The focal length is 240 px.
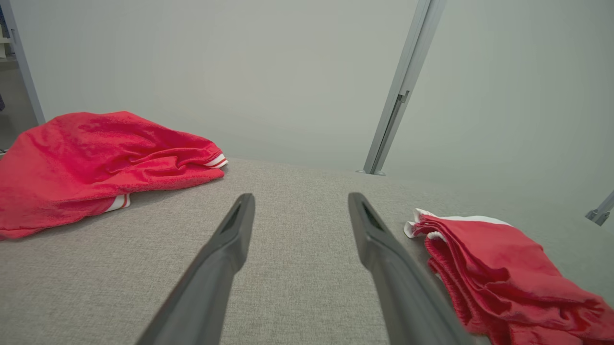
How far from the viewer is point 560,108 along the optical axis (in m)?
0.700

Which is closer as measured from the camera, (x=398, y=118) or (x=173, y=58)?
(x=173, y=58)

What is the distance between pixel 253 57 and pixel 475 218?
0.588m

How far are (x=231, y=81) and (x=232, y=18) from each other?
14.1 centimetres

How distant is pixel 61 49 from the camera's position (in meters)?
0.550

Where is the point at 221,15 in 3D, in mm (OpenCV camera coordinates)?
(-203, -396, 544)

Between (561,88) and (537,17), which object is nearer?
(537,17)

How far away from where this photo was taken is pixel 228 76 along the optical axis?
614 mm

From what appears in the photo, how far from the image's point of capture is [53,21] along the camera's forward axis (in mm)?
518

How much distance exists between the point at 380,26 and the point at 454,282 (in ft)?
1.970

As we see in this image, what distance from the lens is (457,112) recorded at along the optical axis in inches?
27.57

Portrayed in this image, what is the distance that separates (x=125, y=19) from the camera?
1.748 ft

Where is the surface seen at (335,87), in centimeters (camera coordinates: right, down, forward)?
(7.4, -26.0, 64.2)

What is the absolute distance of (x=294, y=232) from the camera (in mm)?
267

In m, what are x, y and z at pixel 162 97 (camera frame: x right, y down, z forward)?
(-0.393, -0.234, 0.629)

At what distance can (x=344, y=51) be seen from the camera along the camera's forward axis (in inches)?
23.53

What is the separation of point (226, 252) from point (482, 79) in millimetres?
840

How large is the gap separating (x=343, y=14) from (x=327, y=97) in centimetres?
19.6

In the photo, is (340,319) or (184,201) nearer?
(340,319)

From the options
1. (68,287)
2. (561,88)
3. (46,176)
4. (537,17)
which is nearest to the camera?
(68,287)

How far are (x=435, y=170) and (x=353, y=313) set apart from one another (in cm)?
73.7

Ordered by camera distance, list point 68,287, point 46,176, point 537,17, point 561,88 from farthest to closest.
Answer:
1. point 561,88
2. point 537,17
3. point 46,176
4. point 68,287

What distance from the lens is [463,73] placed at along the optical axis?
2.109 ft
